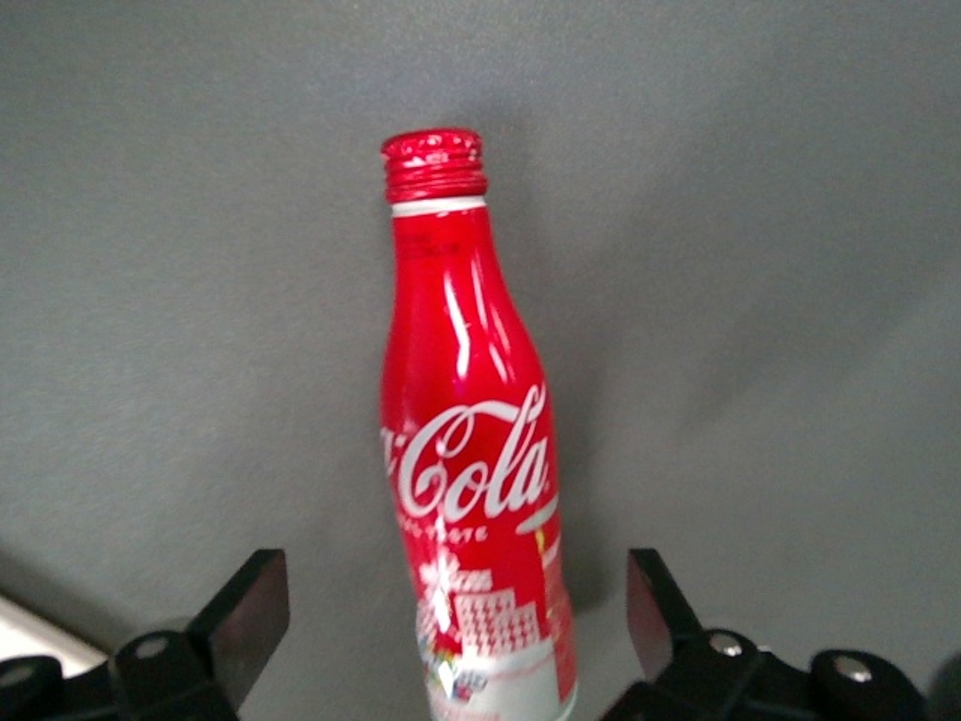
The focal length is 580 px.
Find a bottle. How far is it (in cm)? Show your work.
Pixel: (466, 451)
Endpoints: (381, 435), (553, 419)
Span in pixels = √((553 - 381)² + (435 - 419)²) = 173 px
True span ≈ 4.7 cm
Distance = focal length · true span / span in pixels = 580 · 4.7 / 173 = 15.8 cm
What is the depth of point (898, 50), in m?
0.185
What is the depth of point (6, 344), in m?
0.181
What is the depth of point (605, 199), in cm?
18.7
